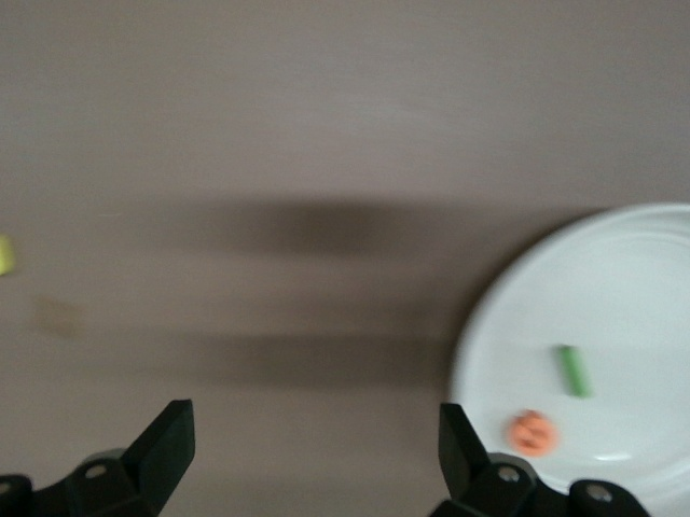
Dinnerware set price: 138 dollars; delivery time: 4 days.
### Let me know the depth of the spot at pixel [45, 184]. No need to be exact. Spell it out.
Twenty-three centimetres

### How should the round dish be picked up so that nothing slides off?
Grip it by the rim and keep it level while lifting it slowly.

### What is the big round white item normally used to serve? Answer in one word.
Food

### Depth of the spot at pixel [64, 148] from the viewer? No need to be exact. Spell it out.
Twenty-three centimetres

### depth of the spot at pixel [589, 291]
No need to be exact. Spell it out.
Twenty-three centimetres

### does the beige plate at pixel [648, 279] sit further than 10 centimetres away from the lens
Yes

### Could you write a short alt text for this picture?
A black two-fingered gripper hovers over a plain surface beside a white plate holding a small green piece and a round orange piece.

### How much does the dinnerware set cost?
The dinnerware set costs 138 dollars.

